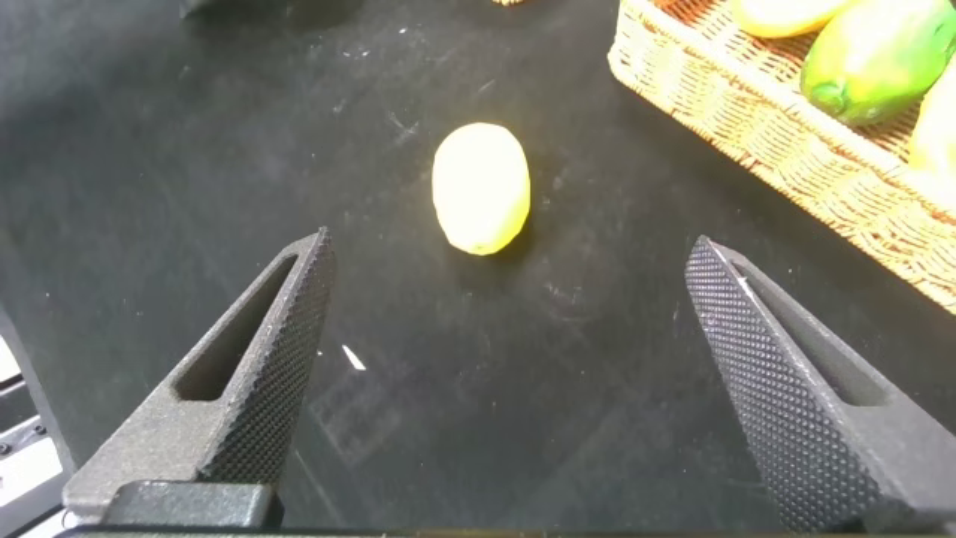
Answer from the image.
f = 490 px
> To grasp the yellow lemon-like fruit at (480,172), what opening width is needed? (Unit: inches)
2.3
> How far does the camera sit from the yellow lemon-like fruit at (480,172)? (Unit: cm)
28.9
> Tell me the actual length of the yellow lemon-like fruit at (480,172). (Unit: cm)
8.2
